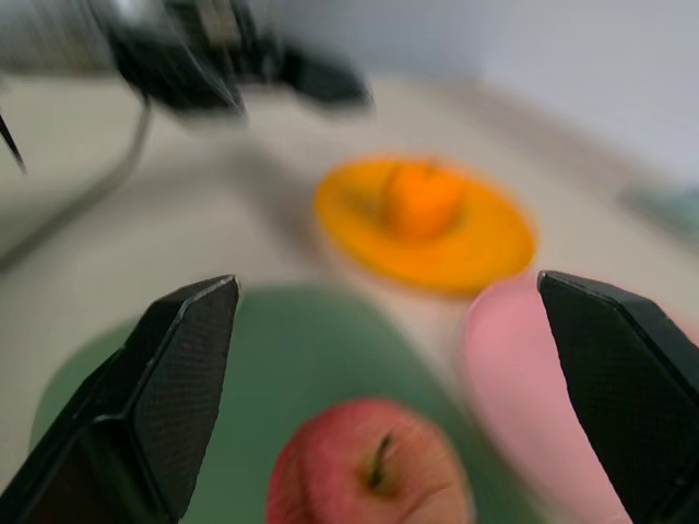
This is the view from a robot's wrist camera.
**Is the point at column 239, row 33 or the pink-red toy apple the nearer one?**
pink-red toy apple

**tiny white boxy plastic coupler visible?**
no

